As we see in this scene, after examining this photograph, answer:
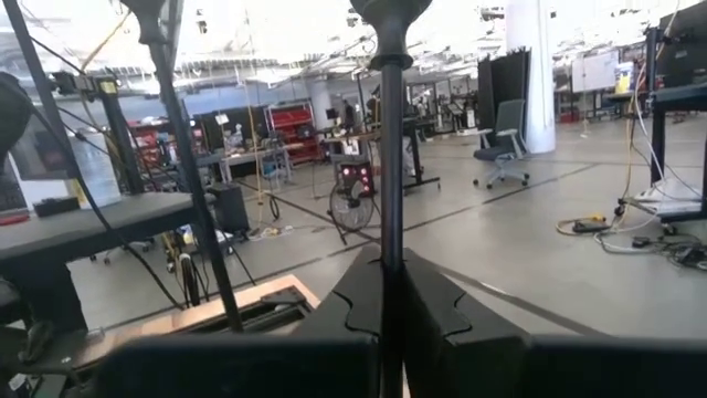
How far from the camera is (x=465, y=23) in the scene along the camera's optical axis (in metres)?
5.200

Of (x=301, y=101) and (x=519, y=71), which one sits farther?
(x=301, y=101)

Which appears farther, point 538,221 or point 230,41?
point 230,41

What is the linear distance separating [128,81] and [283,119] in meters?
2.047

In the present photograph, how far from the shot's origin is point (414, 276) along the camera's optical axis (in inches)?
3.24

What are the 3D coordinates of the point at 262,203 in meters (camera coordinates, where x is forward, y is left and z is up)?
(4.765, 1.206, -0.032)

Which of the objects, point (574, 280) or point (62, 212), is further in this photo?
point (574, 280)

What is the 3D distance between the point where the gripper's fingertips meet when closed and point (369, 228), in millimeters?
3341

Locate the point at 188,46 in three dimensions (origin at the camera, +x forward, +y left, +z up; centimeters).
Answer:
(489.8, 225.9, 210.9)

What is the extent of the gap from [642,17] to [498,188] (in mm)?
3384

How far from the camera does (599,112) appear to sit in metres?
5.792

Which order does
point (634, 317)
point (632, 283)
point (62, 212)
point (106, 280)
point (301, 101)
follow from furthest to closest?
point (301, 101) > point (106, 280) > point (632, 283) > point (634, 317) > point (62, 212)

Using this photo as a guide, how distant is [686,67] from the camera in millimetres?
2342

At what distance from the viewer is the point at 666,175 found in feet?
9.216

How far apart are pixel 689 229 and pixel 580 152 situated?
9.472ft

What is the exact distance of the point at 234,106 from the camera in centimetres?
530.5

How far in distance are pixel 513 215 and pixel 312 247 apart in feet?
5.936

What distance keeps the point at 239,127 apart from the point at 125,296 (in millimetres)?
2913

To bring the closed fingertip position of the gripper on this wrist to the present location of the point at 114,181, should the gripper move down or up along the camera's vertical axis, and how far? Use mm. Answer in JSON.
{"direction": "up", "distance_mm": 76}

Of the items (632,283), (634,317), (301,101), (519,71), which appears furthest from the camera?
(301,101)

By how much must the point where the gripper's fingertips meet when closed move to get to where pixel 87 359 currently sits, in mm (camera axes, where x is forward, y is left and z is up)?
(382, 376, -199)

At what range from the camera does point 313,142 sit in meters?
5.703

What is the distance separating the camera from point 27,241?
70.0cm

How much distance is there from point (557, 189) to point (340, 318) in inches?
164.91

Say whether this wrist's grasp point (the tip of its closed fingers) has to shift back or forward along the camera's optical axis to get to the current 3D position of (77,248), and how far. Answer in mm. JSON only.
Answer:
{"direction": "forward", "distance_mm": 610}

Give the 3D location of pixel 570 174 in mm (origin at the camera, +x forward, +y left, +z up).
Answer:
(4177, -2524, 319)

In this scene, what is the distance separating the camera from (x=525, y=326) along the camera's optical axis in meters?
1.747
